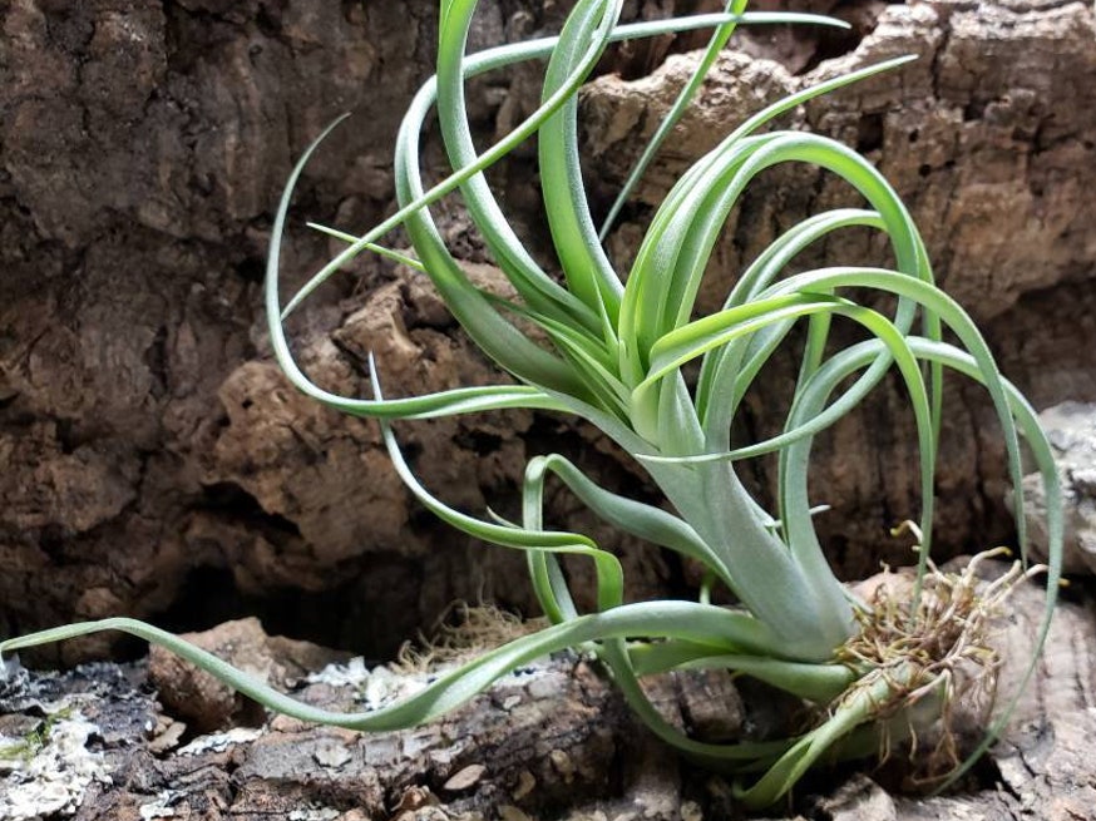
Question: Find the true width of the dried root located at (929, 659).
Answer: 3.1 centimeters

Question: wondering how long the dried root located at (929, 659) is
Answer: 4.6 centimeters

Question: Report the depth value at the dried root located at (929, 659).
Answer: 28.9 centimeters

